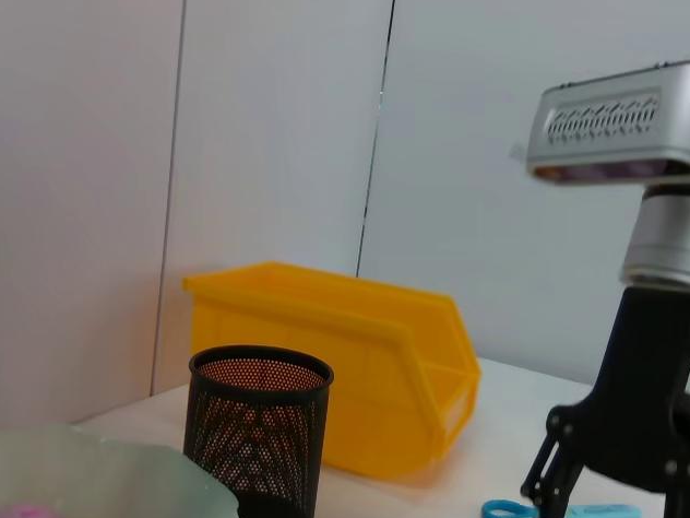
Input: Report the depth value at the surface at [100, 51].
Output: 46.9 centimetres
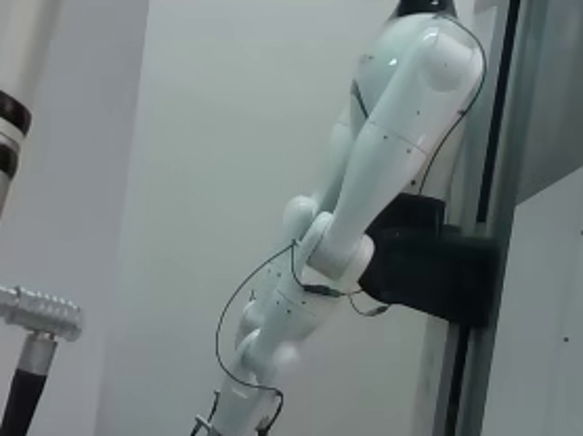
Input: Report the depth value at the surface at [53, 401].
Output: 76.2 centimetres
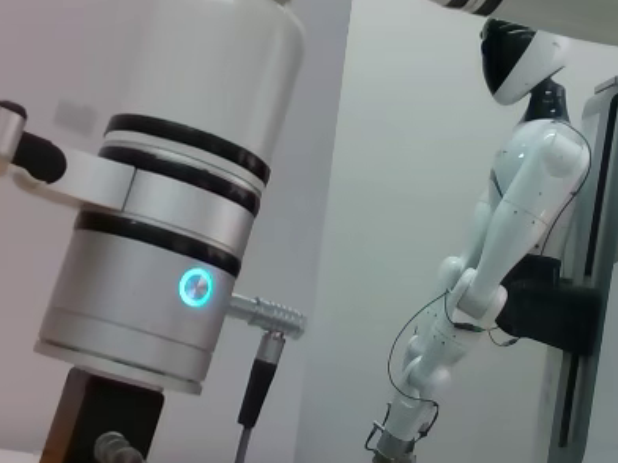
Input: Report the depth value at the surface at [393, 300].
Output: 256.9 centimetres
